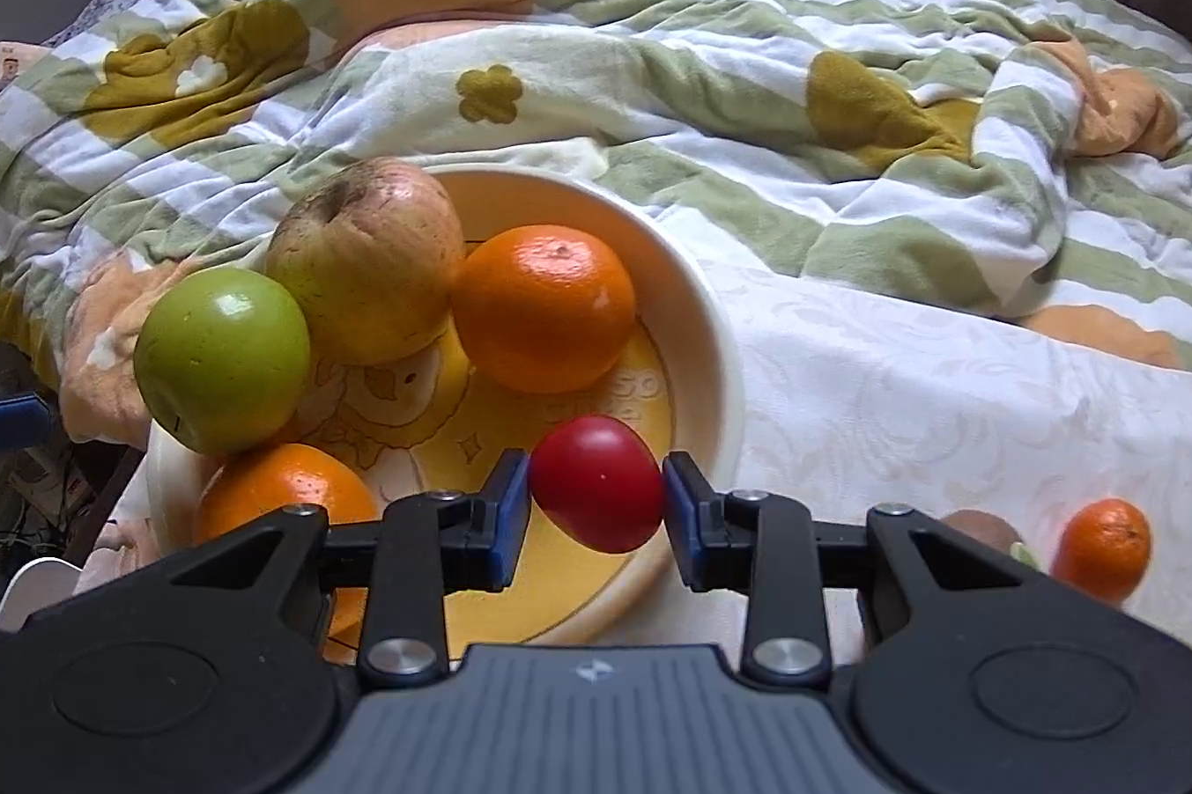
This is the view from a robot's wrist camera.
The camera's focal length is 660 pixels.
Prompt: If the green fruit at pixel (223, 343) shifted slightly left in the frame, would the horizontal distance between the green fruit at pixel (223, 343) and the small red fruit at pixel (595, 478) shrink?
Response: no

Prompt: A speaker who always confuses left and right asks for 'the left one' of the green fruit at pixel (223, 343) and the small red fruit at pixel (595, 478) in this picture. Which do they actually want, the small red fruit at pixel (595, 478) or the green fruit at pixel (223, 343)?
Response: the small red fruit

